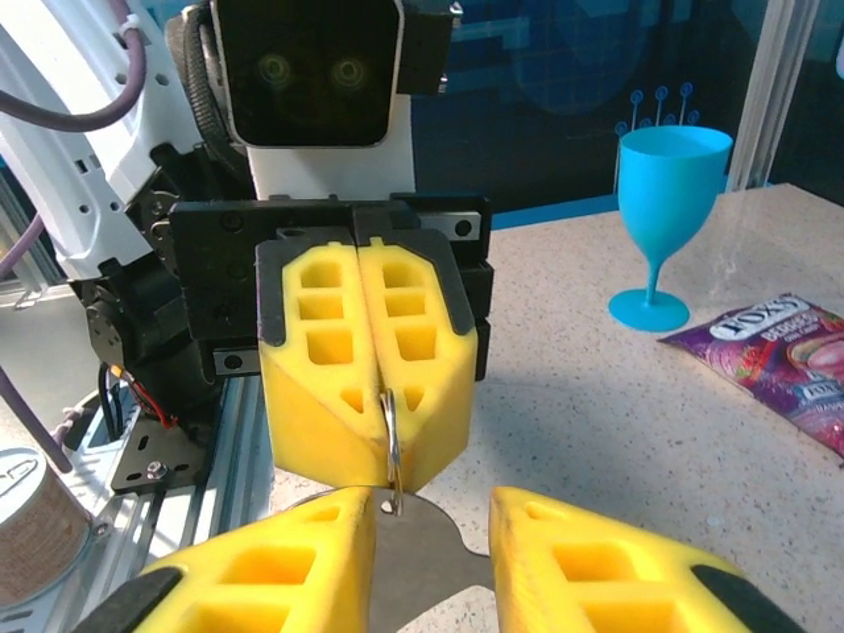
Prompt: What's the spacing between the jaw tips and the blue goblet at (673, 165)?
Response: 379 millimetres in a straight line.

Prompt: Is the purple candy bag at (778, 348) located on the left relative to the gripper in this image?
Response: No.

Prompt: find the forward offset of the purple candy bag at (778, 348) from the fingertips along the tool axis
Response: Around 280 millimetres to go.

